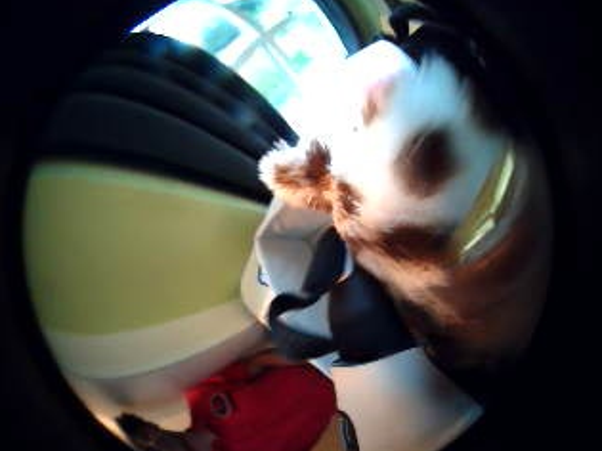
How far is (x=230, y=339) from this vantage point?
0.32 m

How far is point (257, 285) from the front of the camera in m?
0.43

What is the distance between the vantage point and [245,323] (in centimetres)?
39.6

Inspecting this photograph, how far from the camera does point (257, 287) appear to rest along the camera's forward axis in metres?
0.43
